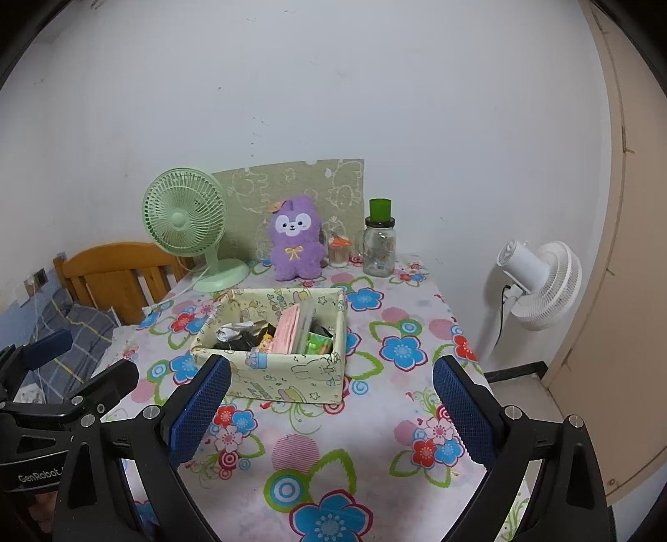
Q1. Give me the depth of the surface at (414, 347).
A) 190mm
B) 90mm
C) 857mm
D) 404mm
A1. D

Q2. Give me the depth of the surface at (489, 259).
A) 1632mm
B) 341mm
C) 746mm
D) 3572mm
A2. C

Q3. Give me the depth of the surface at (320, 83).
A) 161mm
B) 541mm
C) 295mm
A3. B

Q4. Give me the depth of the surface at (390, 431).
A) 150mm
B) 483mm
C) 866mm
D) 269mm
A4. D

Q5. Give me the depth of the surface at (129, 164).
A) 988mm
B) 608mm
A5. B

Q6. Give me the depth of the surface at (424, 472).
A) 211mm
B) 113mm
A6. A

